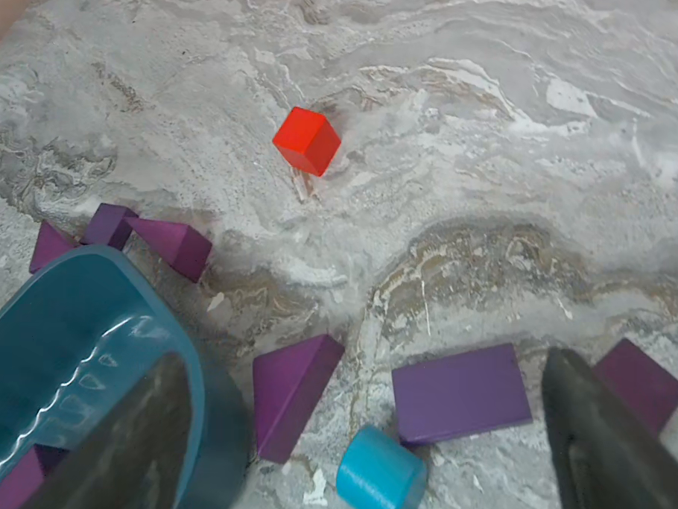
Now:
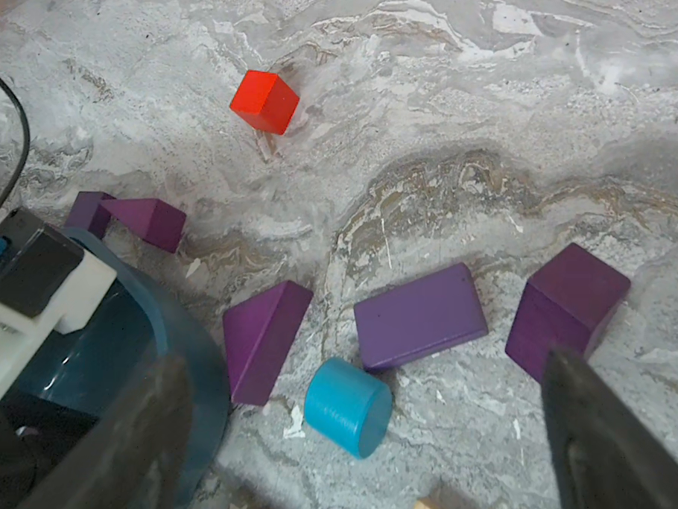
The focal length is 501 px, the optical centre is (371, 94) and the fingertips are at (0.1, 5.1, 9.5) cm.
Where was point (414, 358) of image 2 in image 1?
[452, 437]
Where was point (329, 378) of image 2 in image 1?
[366, 448]
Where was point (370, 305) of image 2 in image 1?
[409, 373]
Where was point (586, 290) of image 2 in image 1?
[638, 391]
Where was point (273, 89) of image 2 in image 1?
[321, 130]
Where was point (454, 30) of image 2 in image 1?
[507, 98]
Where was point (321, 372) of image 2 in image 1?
[357, 440]
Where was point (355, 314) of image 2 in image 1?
[392, 380]
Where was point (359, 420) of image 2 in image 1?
[397, 499]
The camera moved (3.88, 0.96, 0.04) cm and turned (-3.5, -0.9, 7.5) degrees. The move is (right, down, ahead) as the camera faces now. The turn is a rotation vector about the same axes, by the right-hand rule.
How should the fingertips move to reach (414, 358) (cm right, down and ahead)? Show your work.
Match in image 1: (452, 437)
Lens distortion: small
With the camera's turn undone = (452, 437) rotated by (3.5, 0.9, -7.5) degrees = (498, 382)
Disparity in x = 498 − 414 = 84 px
Pixels from centre = 498 − 371 = 127 px
Depth = (focal length × move right − pixels from centre × move ahead) / disparity = (501 × 3.88 − 127 × 0.04) / 84 = (1943.88 − 5.08) / 84 = 1938.8 / 84 = 23.1 cm
Right of the camera ≈ 2.0 cm
Down from the camera ≈ 11.3 cm
From the fingertips = (right, down, depth) − fingertips = (2.0, 11.3, 23.1) − (0.1, 5.1, 9.5) = (1.9, 6.2, 13.6) cm
Would closing now pinch that exact spot? no
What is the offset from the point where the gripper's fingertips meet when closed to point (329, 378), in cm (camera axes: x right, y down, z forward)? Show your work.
Match in image 1: (366, 448)
Lens distortion: small
With the camera's turn undone = (366, 448) rotated by (3.5, 0.9, -7.5) degrees = (416, 401)
Disparity in x = 416 − 329 = 87 px
Pixels from centre = 416 − 371 = 45 px
Depth = (focal length × move right − pixels from centre × move ahead) / disparity = (501 × 3.88 − 45 × 0.04) / 87 = (1943.88 − 1.8) / 87 = 1942.08 / 87 = 22.3 cm
Right of the camera ≈ -1.9 cm
Down from the camera ≈ 11.8 cm
From the fingertips = (right, down, depth) − fingertips = (-1.9, 11.8, 22.3) − (0.1, 5.1, 9.5) = (-2.0, 6.7, 12.8) cm
Would closing now pinch that exact spot? no
